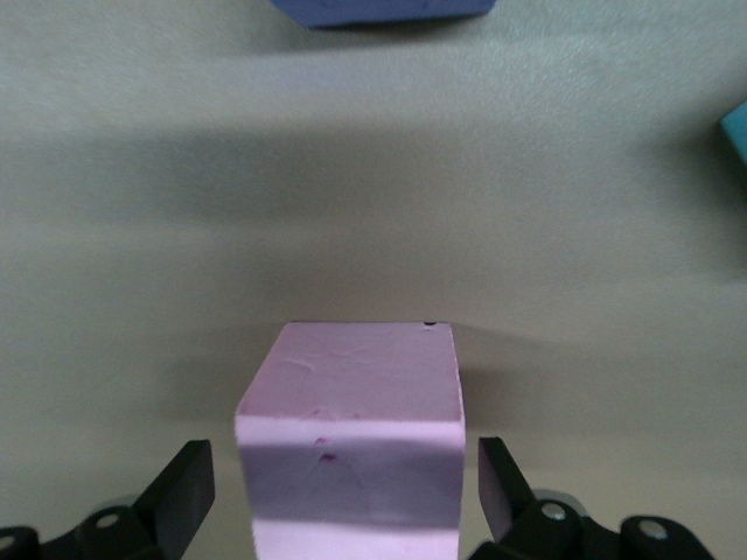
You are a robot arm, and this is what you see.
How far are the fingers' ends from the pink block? 48 mm
